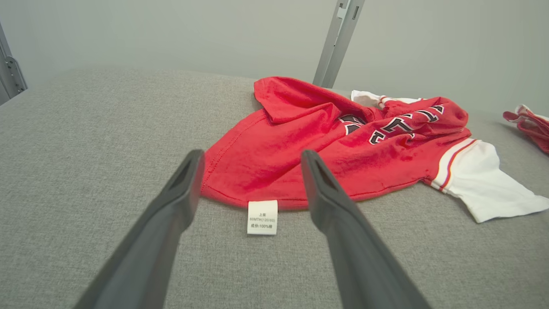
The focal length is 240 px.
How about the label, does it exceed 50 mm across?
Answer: no
